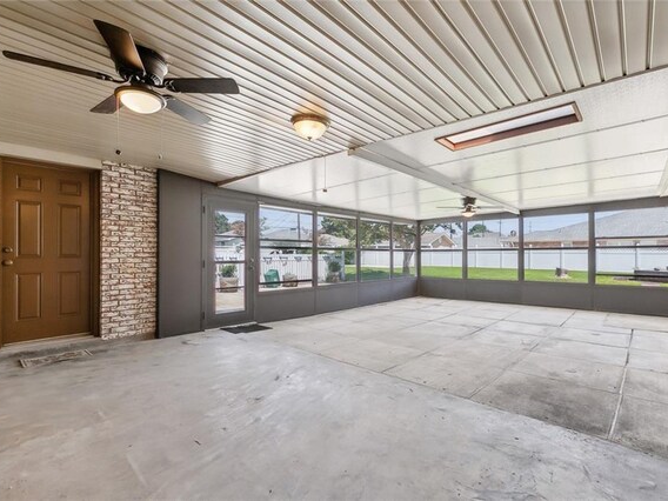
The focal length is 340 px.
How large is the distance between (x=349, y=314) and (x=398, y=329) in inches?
77.1

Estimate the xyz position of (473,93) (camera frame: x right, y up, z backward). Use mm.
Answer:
(1169, 1315, -2796)

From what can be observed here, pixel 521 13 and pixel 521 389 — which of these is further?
pixel 521 389

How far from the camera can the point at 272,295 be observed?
718 centimetres

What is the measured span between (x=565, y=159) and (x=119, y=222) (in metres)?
6.52

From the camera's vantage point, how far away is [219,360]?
4.34 meters

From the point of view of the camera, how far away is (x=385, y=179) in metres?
5.67

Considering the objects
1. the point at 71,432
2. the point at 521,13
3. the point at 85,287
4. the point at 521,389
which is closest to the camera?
the point at 521,13

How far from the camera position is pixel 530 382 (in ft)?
11.6

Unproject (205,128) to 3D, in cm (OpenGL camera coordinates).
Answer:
(-140, 132, -368)

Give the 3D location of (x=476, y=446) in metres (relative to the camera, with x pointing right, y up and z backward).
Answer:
(1.01, -1.39, -2.36)

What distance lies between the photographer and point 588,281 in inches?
327

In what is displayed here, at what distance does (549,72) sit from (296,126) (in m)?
2.13

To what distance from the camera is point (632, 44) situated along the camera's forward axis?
208cm

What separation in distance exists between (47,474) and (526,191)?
25.1 ft

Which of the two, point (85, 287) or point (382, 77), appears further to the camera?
point (85, 287)

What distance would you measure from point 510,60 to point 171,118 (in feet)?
10.1

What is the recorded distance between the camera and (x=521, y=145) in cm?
398

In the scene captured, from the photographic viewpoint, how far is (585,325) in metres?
6.49

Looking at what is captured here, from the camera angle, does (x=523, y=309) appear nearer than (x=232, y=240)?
No

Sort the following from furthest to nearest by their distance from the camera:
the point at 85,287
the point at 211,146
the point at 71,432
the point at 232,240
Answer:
the point at 232,240, the point at 85,287, the point at 211,146, the point at 71,432

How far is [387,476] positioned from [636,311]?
868 centimetres

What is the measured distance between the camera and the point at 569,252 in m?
8.80
